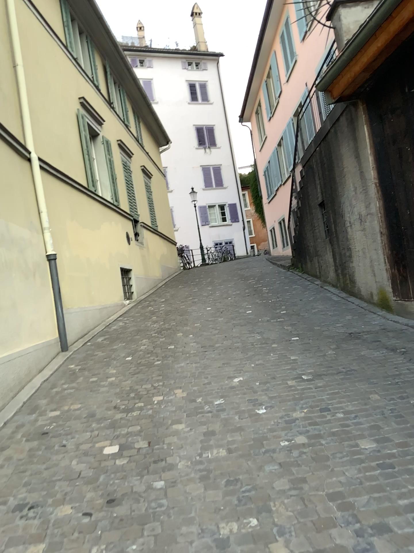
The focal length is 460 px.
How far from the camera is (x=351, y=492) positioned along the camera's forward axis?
7.81 feet

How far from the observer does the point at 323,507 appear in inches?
89.7

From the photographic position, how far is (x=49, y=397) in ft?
14.8

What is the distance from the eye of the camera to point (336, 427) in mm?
3152

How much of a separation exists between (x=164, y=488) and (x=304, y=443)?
37.5 inches

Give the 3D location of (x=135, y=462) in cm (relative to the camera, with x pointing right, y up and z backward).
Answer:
(-47, -122, -301)

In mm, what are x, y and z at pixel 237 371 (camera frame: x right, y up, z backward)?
(301, -989, -4719)

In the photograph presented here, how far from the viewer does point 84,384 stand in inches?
189

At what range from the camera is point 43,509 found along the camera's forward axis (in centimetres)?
258

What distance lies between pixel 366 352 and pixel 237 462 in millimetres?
2550

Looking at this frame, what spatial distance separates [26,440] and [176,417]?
1.18 meters

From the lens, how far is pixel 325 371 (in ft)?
14.4

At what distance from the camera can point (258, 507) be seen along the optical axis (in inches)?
92.5

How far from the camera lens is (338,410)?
3445 mm

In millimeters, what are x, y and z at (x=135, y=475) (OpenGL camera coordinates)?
(-444, -1233, -2838)
